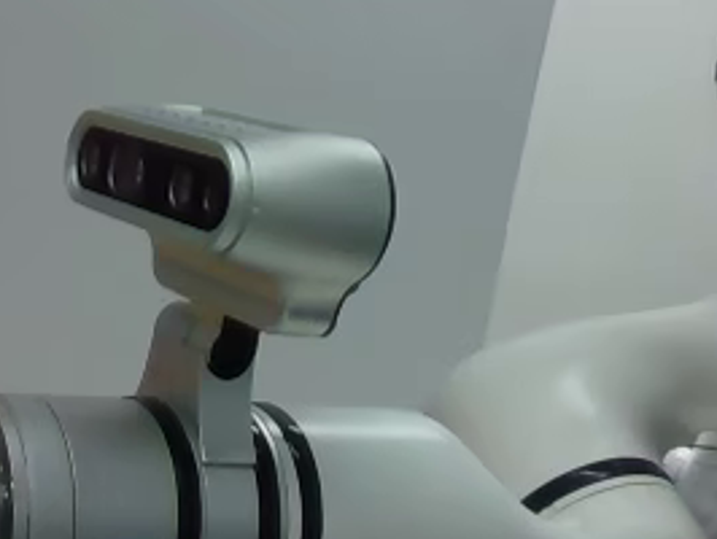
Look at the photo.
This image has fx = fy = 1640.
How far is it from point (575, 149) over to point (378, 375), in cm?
Somewhere around 168 cm.
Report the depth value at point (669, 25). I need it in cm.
Maybe 248 cm.
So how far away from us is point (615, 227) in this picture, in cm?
Looks like 249 cm.
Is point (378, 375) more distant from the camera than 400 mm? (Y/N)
Y
